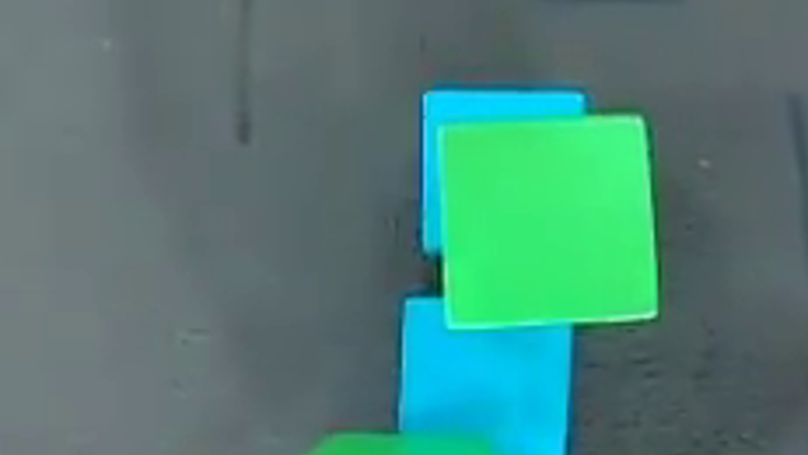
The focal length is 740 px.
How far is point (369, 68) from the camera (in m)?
0.165
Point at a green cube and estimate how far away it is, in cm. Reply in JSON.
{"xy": [547, 194], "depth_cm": 10.1}
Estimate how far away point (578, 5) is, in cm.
16.4
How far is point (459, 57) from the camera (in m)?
0.164
